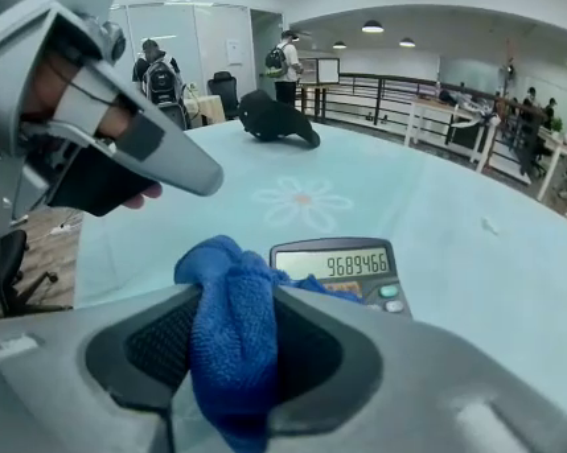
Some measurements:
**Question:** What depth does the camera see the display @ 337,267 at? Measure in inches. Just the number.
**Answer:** 6.9

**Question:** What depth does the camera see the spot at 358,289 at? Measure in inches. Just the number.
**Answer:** 6.5

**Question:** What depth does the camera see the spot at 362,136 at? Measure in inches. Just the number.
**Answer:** 22.2

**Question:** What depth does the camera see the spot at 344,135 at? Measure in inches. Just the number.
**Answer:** 22.6

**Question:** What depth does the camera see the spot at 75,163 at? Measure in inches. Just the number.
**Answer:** 2.7

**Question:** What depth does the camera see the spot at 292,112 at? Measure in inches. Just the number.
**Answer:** 16.9

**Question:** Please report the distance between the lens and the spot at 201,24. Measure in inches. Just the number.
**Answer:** 77.5

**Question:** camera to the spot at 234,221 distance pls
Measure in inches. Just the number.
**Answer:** 10.5

